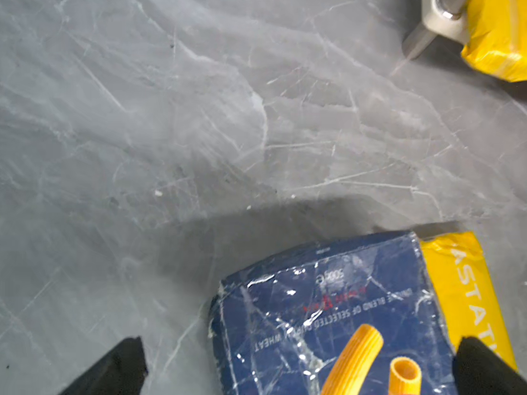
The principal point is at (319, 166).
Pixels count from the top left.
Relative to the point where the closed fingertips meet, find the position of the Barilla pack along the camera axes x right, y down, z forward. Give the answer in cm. (2.2, 3.5, 9.9)
